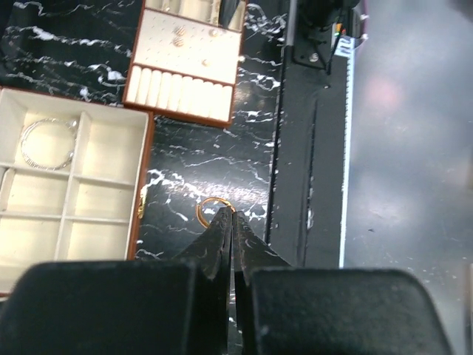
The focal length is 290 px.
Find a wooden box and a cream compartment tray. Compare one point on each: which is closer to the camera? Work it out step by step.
Wooden box: pixel (182, 68), depth: about 42.2 cm
Cream compartment tray: pixel (75, 211), depth: about 37.5 cm
Comparison: 37.5 < 42.2
Answer: cream compartment tray
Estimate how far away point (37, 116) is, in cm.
38.2
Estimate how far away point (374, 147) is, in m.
0.506
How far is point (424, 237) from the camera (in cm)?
50.2
